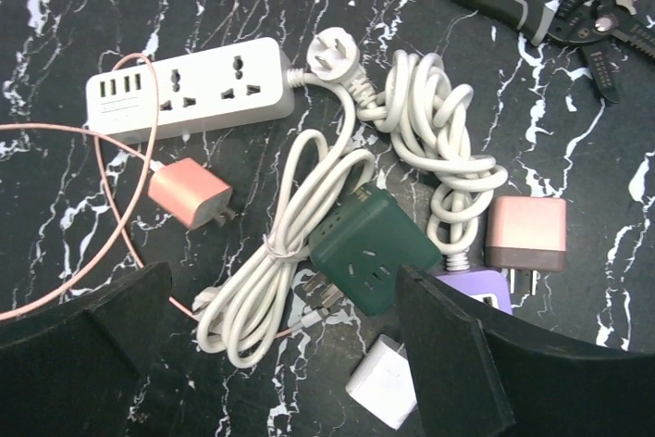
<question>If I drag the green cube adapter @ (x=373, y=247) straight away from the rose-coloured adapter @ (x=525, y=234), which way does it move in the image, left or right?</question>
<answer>left</answer>
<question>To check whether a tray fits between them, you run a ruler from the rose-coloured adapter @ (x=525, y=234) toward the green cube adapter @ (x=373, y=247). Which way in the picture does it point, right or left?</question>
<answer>left</answer>
